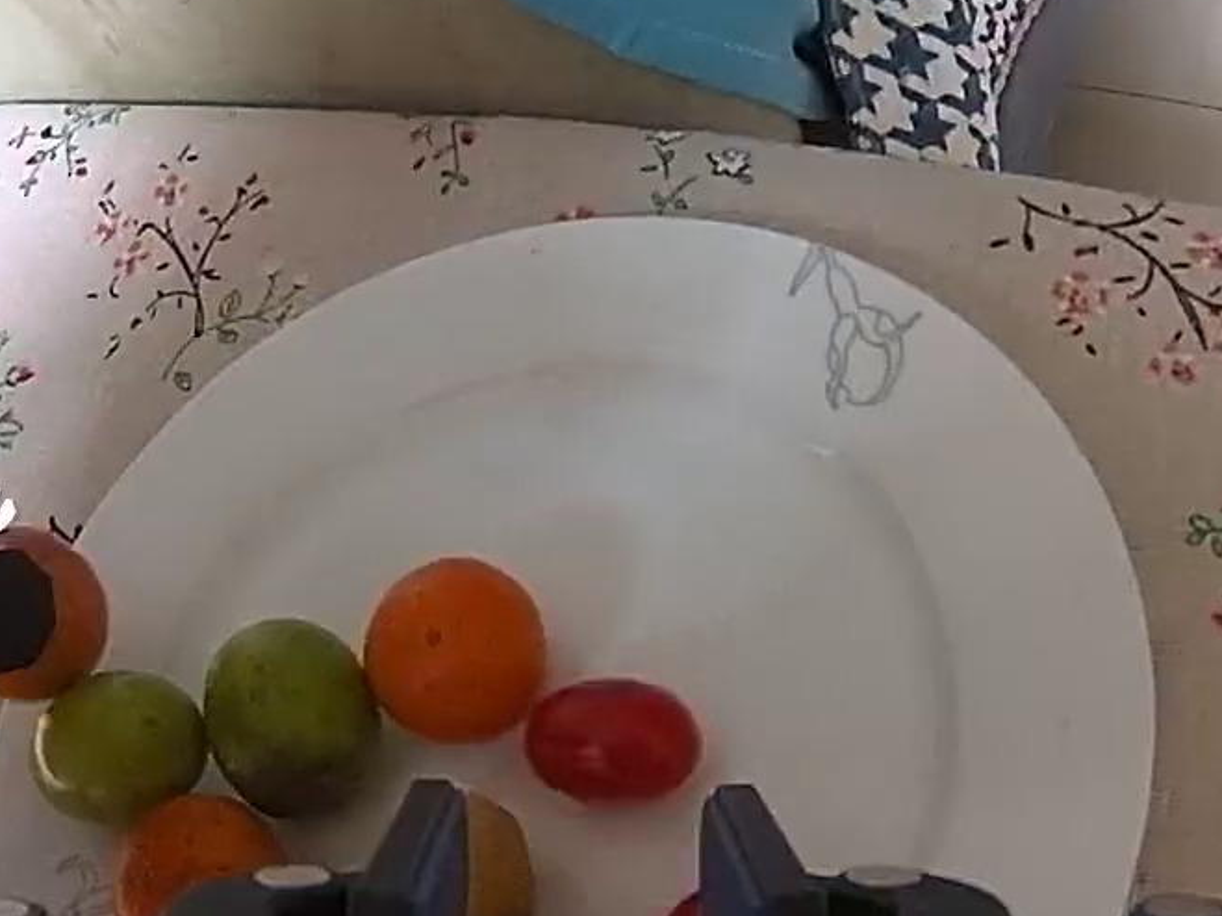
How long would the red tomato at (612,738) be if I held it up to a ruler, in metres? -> It's 0.027 m long.
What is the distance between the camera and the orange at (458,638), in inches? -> Around 8.4 in.
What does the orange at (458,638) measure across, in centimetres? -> Around 2.9 cm, I'd say.
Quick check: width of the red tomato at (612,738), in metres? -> Close to 0.019 m.
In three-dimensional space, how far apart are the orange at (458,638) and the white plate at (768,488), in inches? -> Estimated: 2.4 in.
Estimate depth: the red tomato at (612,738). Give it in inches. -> Estimated at 8.2 in.
